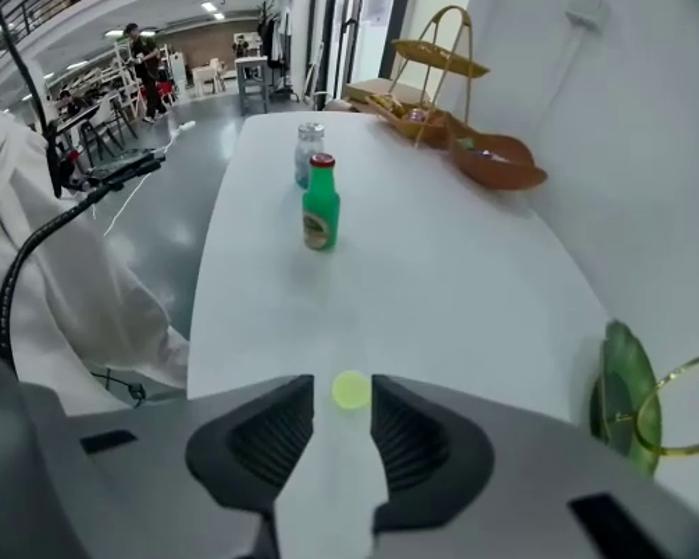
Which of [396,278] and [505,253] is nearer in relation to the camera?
[396,278]

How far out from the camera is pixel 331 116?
0.485 meters

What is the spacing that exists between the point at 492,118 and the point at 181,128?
3.325m

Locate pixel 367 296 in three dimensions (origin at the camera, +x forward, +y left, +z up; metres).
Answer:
(0.196, -0.017, -0.016)

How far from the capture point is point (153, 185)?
128.1cm

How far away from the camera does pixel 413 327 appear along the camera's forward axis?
0.185m

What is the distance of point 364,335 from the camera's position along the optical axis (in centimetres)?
17.5

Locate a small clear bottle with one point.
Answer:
(309,149)

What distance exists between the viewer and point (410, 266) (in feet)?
0.733

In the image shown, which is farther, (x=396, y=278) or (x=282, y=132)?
(x=282, y=132)

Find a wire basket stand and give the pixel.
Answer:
[432, 77]

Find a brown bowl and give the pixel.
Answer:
(495,159)

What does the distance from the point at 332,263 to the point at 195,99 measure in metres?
5.184

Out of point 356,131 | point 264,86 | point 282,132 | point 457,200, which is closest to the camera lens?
point 457,200

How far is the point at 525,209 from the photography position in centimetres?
35.9

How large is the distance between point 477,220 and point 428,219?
0.094m

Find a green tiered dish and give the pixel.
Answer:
(631, 384)

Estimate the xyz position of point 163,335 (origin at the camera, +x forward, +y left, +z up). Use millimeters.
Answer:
(390, 439, -139)

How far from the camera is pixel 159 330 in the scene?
37.5cm

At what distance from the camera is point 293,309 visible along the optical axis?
0.588ft

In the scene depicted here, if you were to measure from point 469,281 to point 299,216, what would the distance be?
214 millimetres
